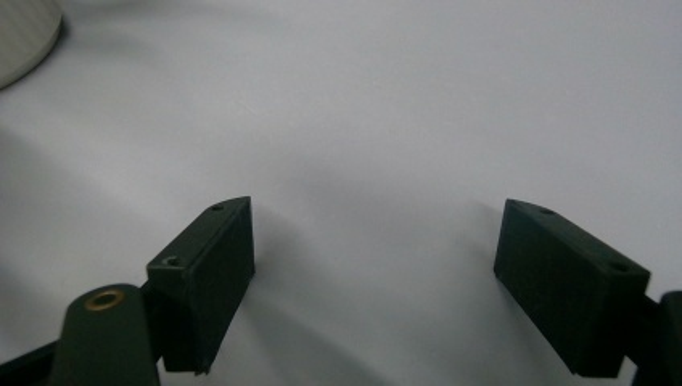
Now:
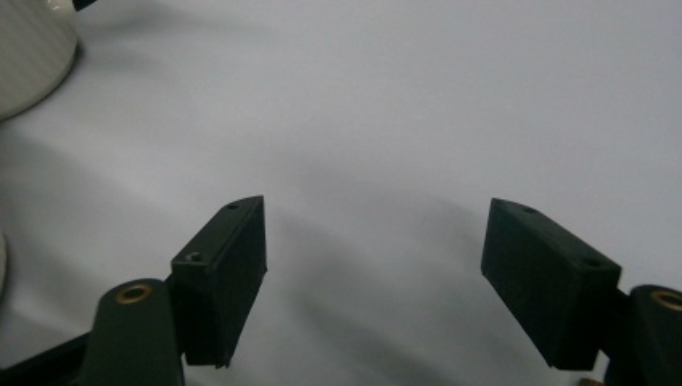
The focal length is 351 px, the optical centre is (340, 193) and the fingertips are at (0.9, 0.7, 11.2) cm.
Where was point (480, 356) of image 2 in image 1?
out of view
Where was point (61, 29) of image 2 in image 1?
[44, 4]
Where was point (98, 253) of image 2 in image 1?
[61, 265]
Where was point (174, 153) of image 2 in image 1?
[162, 150]
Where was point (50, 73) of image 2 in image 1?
[25, 52]
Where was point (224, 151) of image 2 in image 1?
[219, 150]
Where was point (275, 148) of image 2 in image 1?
[279, 149]
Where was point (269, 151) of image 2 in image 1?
[271, 152]
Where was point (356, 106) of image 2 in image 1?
[372, 107]
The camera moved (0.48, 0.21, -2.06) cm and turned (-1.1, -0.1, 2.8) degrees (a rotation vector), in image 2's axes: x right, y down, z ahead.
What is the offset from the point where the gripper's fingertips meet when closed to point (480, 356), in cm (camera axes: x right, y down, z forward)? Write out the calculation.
Match in image 1: out of view, so can't triangulate
Depth by eye ≈ 10.5 cm
Right of the camera = (x - centre x) · depth / focal length = (480 - 340) · 10.5 / 351 = 4.2 cm
Down from the camera = (y - centre y) · depth / focal length = (356 - 193) · 10.5 / 351 = 4.9 cm
From the fingertips = (right, down, depth) - fingertips = (4.2, 4.9, 10.5) - (0.9, 0.7, 11.2) = (3.3, 4.2, -0.7) cm
If I closed now, would that point be between the fingertips? no
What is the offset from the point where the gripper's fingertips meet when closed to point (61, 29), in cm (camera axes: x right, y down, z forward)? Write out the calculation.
Match in image 1: (44, 4)
Lens distortion: small
Corrected for the turn = (44, 4) rotated by (1.1, 0.1, -2.8) degrees = (33, 10)
Shift in x = 33 - 61 = -28 px
Pixels from centre = 33 - 340 = -307 px
Depth = (focal length · move right - pixels from centre · move ahead) / shift = (351 · 0.48 - (-307) · (-2.06)) / (-28) = (168.48 - 632.42) / (-28) = -463.94 / (-28) = 16.6 cm
Right of the camera = (x - centre x) · depth / focal length = (61 - 340) · 16.6 / 351 = -13.2 cm
Down from the camera = (y - centre y) · depth / focal length = (29 - 193) · 16.6 / 351 = -7.8 cm
From the fingertips = (right, down, depth) - fingertips = (-13.2, -7.8, 16.6) - (0.9, 0.7, 11.2) = (-14.1, -8.5, 5.4) cm
If I closed now, would that point be between the fingertips? no
